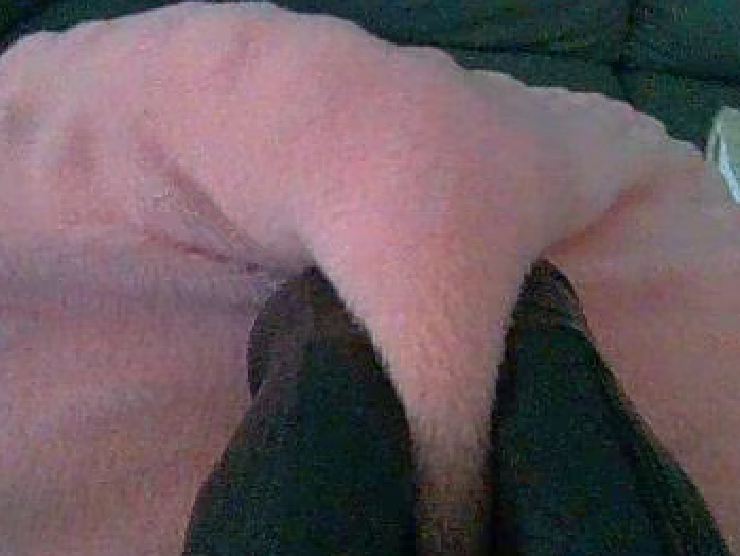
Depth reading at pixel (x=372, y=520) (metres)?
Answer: 0.059 metres
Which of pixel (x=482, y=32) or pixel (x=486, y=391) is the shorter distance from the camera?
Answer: Pixel (x=486, y=391)
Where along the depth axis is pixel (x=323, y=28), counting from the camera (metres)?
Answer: 0.098 metres
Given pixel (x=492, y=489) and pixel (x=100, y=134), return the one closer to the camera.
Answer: Pixel (x=492, y=489)
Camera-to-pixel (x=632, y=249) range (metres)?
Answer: 0.120 metres
